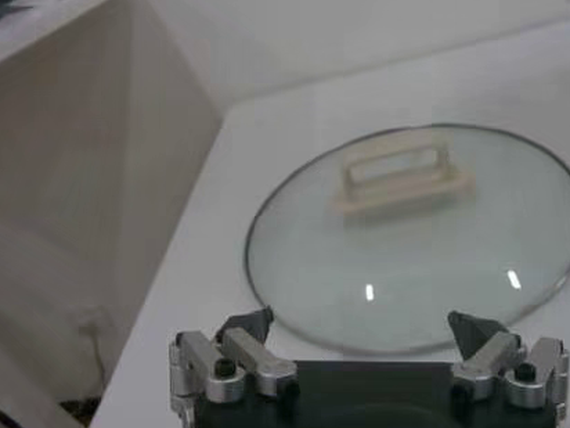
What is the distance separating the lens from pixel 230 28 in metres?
0.651

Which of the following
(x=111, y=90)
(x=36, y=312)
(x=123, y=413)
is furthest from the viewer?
(x=36, y=312)

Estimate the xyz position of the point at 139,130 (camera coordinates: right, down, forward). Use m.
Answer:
(-0.232, -0.134, 0.769)

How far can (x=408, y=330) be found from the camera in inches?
11.37

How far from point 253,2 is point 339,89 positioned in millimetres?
165

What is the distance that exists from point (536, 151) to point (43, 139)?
74.5 cm

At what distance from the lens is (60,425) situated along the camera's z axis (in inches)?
44.25

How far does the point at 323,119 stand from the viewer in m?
0.572

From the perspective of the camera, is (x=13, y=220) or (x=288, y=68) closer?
(x=288, y=68)

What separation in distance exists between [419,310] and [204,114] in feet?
1.767

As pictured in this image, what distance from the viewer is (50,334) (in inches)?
44.01

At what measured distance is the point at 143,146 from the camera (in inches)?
30.87

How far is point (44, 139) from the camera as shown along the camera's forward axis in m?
0.796

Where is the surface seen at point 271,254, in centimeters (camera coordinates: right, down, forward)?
(-1.0, 3.4, 39.4)

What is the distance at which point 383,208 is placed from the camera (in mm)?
390

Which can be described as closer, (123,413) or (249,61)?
(123,413)

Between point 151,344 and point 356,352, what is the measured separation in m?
0.164

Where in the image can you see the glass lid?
(417,236)
